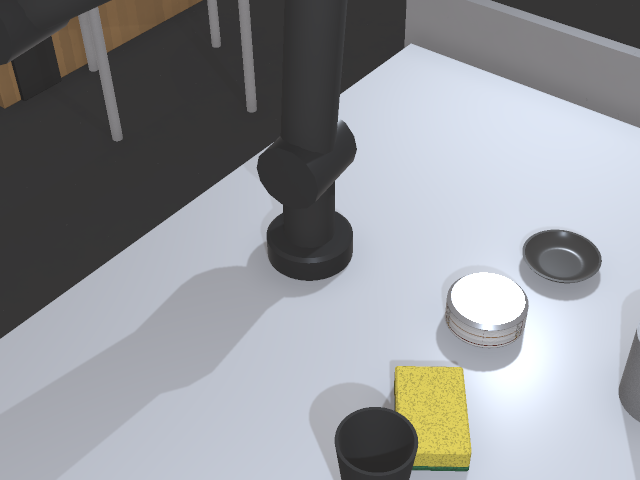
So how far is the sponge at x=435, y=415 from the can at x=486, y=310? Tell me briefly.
The distance is about 0.144m.
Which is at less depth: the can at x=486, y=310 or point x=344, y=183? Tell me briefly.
The can at x=486, y=310, it seems.
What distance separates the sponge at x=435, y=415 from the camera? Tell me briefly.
Roughly 0.874m from the viewpoint.
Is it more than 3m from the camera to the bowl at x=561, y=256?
no
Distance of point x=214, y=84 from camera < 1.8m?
no
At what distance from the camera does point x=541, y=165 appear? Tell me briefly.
I'd say 1.205m.
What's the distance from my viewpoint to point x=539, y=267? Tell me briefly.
That's 1.057m.
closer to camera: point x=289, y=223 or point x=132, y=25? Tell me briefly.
The nearer one is point x=289, y=223.
